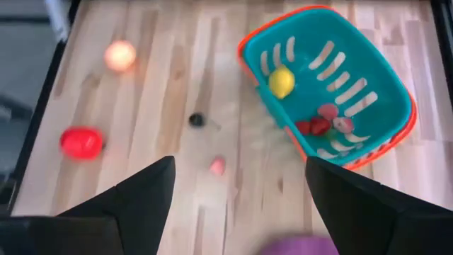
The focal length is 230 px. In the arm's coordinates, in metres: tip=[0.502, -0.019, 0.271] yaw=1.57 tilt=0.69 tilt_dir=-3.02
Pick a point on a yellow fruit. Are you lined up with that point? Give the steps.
Yellow fruit: pixel (281, 81)
Where the gripper would land if lowered straight down: (250, 193)
Gap right in the picture ~ 0.055 m
Gap up in the picture ~ 0.173 m
Picture right, in the arm's axes = (cos(yaw), sin(yaw)) = (cos(1.57), sin(1.57)) = (0.001, 1.000)
Picture up, in the arm's axes = (-sin(yaw), cos(yaw)) = (-1.000, 0.001)
Move = gap right * picture right + gap up * picture up = 0.055 * (0.001, 1.000) + 0.173 * (-1.000, 0.001) = (-0.173, 0.055) m
Goal = tip + move = (0.502, -0.019) + (-0.173, 0.055) = (0.329, 0.036) m
Length of the move = sqrt((-0.173)**2 + 0.055**2) = 0.182 m
Lined up (within 0.02 m)? 0.182 >= 0.02, so no
